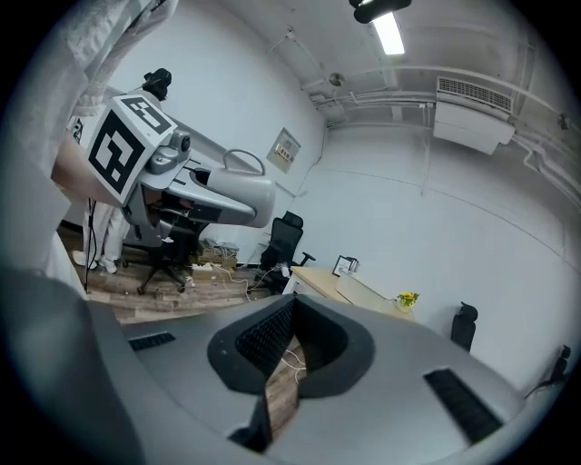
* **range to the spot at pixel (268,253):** 150 cm
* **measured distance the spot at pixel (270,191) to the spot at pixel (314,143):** 237 cm
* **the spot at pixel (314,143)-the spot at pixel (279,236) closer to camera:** the spot at pixel (279,236)
